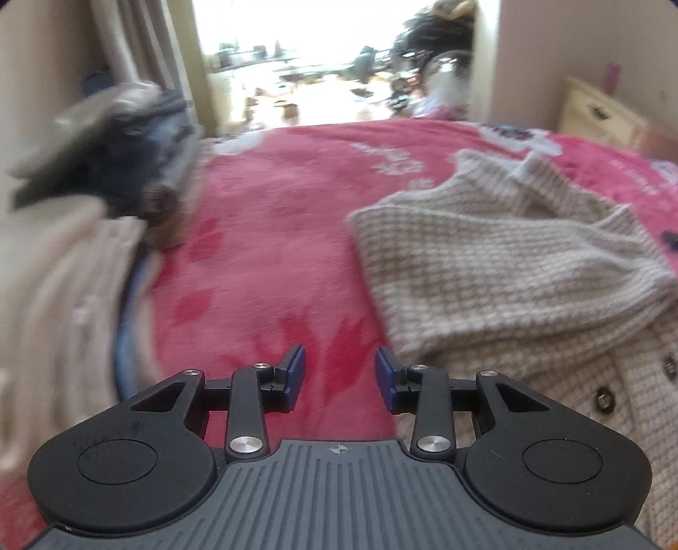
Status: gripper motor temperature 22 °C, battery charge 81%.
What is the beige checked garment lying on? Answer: It is lying on the bed with the pinkish-red cover.
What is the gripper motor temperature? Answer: The gripper motor temperature is 22 °C.
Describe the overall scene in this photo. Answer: A black two-fingered gripper is held over a bed with a patterned cover. A beige checked garment with dark buttons lies on the right, and piles of folded clothes are stacked on the left. Behind the bed, a bright opening leads to a cluttered area, and a pale cabinet stands against the wall.
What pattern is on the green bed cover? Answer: It's pinkish red, with a floral pattern.
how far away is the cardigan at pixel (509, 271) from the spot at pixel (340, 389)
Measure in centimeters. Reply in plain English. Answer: distance from the spot at pixel (340, 389) to the cardigan at pixel (509, 271) is roughly 18.9 cm
